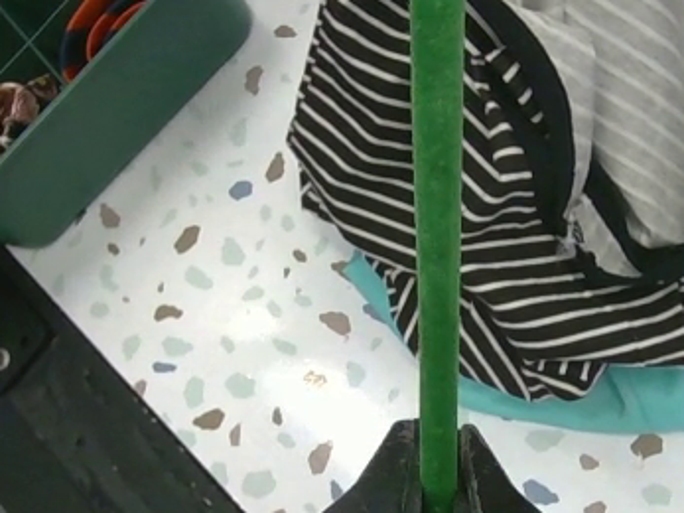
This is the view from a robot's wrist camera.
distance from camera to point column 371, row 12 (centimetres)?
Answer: 29.7 centimetres
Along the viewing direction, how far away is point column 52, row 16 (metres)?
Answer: 0.489 metres
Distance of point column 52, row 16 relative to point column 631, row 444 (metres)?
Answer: 0.406 metres
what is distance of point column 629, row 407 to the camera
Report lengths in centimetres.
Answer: 36.5 centimetres
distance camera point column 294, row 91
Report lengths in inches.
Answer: 19.7 inches
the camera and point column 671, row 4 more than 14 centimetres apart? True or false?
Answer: true
